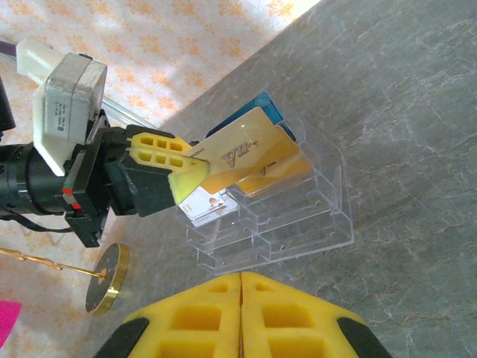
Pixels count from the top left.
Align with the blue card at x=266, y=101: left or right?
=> Right
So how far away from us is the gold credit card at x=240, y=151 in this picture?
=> 24.1 cm
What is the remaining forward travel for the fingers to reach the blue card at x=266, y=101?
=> 19.9 cm
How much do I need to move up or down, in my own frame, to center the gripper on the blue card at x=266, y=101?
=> 1.8 cm up
